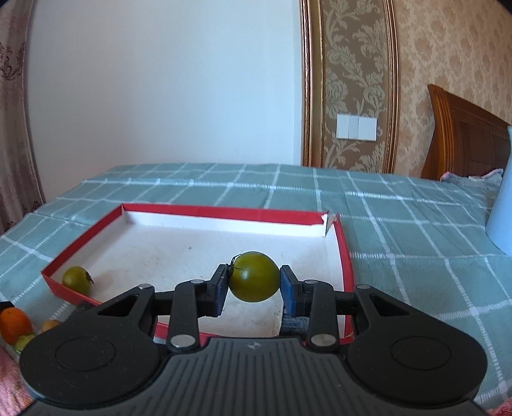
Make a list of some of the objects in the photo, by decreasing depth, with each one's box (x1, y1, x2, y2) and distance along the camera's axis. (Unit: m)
white light switch: [357, 116, 377, 141], 0.789 m
white box with red rim: [42, 204, 354, 342], 0.294 m

